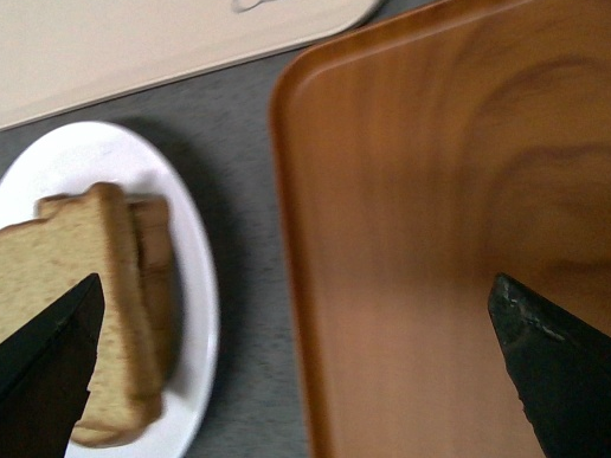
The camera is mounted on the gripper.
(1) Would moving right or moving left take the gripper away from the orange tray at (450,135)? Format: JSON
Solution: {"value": "left"}
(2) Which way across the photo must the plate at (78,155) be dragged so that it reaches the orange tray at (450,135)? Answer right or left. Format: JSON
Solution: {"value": "right"}
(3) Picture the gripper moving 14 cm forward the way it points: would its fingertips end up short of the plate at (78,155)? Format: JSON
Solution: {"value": true}
